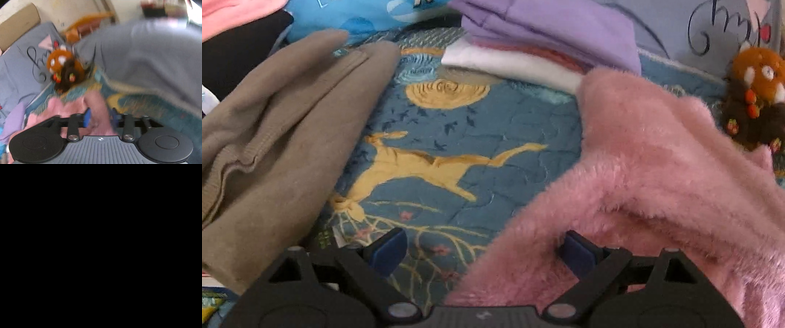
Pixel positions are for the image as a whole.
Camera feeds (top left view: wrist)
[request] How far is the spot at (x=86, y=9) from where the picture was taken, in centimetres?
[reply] 60.5 centimetres.
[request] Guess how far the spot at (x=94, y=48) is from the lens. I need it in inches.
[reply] 14.5 inches.
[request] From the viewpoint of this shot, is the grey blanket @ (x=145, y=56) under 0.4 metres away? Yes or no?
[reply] Yes.
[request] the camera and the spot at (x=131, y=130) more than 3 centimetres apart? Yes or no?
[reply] Yes.
